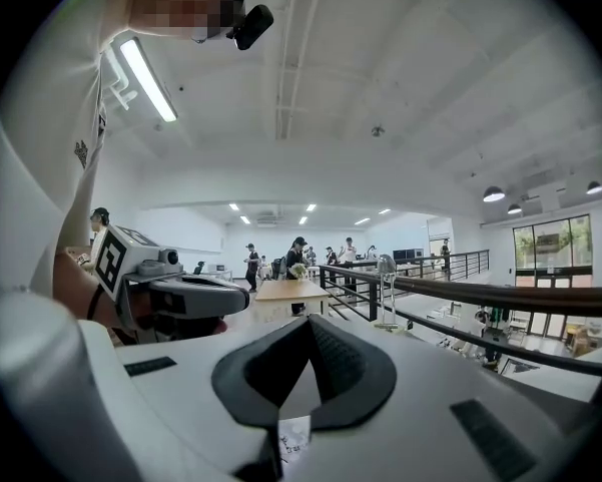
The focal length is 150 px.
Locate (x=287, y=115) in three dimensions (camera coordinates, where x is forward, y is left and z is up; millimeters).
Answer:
(2201, 252, 2189)

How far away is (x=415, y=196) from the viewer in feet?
10.52

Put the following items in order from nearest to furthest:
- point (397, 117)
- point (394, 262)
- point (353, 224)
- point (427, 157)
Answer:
point (394, 262) < point (397, 117) < point (427, 157) < point (353, 224)

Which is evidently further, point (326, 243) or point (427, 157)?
point (326, 243)

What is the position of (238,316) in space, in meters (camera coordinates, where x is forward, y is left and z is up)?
(2.965, 1.358, -1.621)

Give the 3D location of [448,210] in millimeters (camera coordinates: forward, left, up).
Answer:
(3383, -4452, 930)

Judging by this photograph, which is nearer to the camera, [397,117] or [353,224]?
[397,117]

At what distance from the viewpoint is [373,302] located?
1098mm

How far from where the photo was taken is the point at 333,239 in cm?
575.6

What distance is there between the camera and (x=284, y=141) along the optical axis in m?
2.73

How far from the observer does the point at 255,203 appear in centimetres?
274.4

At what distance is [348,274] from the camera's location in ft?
5.06

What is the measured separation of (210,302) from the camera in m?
0.14

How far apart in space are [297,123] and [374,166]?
1.89 m

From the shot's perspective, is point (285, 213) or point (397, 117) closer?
point (397, 117)

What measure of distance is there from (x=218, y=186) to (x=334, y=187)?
221.4cm

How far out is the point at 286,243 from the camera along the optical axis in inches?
238.65

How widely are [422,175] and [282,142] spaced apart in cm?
367.7

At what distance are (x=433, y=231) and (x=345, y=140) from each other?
487.9 centimetres

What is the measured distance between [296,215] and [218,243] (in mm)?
3511

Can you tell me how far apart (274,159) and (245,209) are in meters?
3.36

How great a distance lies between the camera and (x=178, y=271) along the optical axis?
0.19m

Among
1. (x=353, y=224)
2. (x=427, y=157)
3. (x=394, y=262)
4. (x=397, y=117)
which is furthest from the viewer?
(x=353, y=224)
